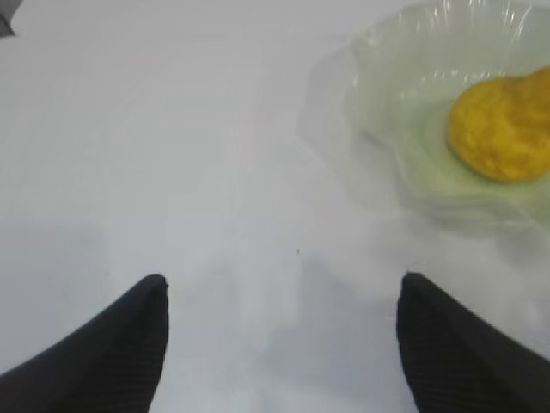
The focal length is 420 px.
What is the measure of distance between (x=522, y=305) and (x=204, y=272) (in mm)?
191

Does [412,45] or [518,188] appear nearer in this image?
[518,188]

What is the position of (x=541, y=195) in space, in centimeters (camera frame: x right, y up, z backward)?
(18.4, -0.2, -29.4)

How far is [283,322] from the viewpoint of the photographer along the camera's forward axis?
24.7cm

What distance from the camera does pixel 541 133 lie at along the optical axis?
0.254 m

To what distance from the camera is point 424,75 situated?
0.337 meters

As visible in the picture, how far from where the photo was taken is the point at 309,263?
0.269 meters

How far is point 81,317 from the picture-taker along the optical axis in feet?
0.823

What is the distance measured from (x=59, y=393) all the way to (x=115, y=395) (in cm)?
2.2

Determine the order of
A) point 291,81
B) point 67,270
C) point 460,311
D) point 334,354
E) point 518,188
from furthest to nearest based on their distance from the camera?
point 291,81, point 518,188, point 67,270, point 334,354, point 460,311

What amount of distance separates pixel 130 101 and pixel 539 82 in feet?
0.983

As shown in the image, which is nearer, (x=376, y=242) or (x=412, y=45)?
(x=376, y=242)

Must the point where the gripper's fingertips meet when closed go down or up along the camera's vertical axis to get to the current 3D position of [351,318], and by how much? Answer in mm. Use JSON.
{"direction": "down", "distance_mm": 42}

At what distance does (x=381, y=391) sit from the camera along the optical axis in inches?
8.87

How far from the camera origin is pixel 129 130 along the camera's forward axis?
34.0 cm

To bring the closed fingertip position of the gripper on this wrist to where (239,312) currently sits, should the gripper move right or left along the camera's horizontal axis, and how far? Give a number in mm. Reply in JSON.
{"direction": "left", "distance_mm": 23}

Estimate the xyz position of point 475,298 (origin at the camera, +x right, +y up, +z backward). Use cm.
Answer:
(12.0, -6.3, -25.4)

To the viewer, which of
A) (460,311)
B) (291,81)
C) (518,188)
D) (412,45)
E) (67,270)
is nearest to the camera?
(460,311)

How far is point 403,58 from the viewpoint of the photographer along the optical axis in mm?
341

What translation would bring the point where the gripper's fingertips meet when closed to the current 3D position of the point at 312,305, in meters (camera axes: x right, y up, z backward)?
(0.020, -0.036, -0.132)

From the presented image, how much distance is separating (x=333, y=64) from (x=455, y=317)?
0.326 meters

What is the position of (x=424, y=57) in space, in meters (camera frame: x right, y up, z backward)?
(0.119, 0.107, -0.337)

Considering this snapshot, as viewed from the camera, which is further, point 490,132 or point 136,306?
point 490,132

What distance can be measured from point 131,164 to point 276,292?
15.0 centimetres

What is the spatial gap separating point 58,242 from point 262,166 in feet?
0.482

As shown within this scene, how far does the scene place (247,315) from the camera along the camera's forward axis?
25.0cm

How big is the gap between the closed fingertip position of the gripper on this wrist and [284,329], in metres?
0.133
